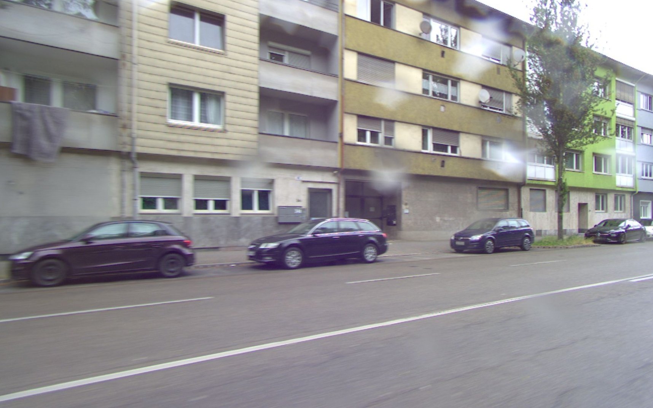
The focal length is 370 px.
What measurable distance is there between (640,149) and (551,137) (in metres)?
20.3

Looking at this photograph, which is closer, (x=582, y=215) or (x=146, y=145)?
(x=146, y=145)

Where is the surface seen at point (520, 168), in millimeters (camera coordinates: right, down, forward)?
(12517, -2203, 24273)

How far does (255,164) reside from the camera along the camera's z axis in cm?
1542

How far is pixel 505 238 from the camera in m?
16.5

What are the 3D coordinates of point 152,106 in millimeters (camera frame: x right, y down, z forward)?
(-6102, -3290, 13162)

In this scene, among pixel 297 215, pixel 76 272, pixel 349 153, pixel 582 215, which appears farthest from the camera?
pixel 582 215

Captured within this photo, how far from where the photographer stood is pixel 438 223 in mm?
20955

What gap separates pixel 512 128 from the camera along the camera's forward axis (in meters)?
23.9

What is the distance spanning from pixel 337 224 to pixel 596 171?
26.9 metres

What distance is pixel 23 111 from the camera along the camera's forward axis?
11.3 meters

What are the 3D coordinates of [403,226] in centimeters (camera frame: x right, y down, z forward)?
(400, 115, 1961)

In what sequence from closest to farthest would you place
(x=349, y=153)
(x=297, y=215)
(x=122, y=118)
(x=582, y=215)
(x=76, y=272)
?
1. (x=76, y=272)
2. (x=122, y=118)
3. (x=297, y=215)
4. (x=349, y=153)
5. (x=582, y=215)

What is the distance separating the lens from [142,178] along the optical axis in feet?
44.1

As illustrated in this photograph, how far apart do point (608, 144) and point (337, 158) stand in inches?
1005

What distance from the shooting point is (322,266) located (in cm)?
990

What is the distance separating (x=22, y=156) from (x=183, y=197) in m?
4.87

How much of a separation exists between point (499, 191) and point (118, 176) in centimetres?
2124

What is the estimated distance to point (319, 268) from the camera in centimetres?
951

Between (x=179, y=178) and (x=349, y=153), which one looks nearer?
(x=179, y=178)

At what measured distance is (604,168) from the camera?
30.1 metres

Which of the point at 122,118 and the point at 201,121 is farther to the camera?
the point at 201,121

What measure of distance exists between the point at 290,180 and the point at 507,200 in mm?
15318
